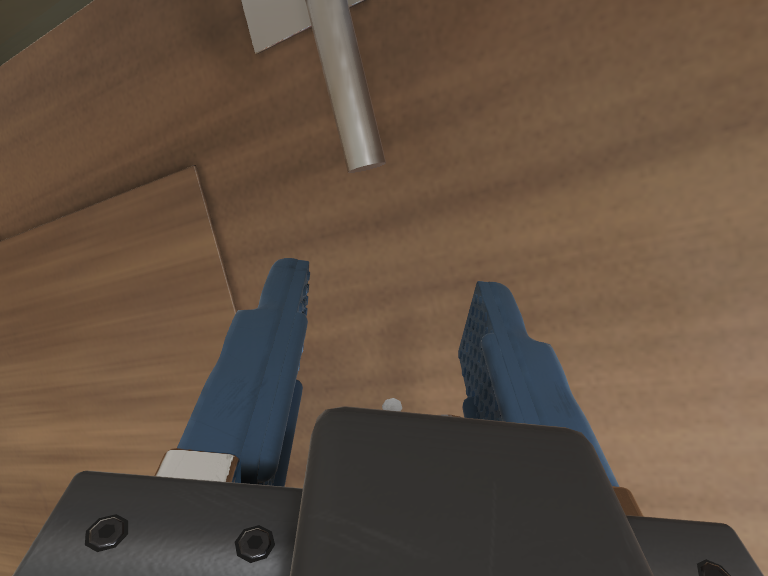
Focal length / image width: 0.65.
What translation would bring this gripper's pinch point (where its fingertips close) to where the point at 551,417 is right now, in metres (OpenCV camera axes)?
(0.033, 0.020, -0.054)

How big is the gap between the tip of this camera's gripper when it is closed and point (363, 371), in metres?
0.167

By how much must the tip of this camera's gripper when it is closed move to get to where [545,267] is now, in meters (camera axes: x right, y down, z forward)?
(0.080, -0.017, 0.099)

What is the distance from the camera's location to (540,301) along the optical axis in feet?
0.858

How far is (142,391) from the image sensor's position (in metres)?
0.413

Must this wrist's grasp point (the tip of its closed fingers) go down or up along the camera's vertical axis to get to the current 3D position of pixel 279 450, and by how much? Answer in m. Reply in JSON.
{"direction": "down", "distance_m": 0.023}

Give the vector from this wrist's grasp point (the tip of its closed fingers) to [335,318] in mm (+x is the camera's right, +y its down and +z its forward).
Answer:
(-32, 13, 161)

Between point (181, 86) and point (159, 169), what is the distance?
6.0cm

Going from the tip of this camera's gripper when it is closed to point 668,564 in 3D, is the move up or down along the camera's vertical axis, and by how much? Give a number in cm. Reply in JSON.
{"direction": "down", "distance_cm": 3.1}

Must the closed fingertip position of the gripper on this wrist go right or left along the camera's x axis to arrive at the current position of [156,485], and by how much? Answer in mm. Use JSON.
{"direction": "left", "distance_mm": 32}

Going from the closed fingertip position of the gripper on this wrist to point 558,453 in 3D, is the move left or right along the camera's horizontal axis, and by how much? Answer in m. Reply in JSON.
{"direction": "right", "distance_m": 0.017}

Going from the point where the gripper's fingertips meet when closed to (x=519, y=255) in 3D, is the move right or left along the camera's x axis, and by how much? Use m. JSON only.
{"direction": "right", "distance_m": 0.069}

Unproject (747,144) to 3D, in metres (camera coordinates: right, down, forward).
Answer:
(0.151, -0.060, 0.211)

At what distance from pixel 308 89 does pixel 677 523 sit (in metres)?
0.279

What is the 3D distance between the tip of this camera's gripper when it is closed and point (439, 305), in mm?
132

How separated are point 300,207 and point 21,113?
0.907 ft

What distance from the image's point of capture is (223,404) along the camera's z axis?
9.5 centimetres

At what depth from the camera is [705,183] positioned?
8.67 inches

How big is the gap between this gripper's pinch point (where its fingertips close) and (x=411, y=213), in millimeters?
134

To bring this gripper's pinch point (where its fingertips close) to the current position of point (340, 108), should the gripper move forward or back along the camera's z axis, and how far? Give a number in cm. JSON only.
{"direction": "forward", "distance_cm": 6.3}
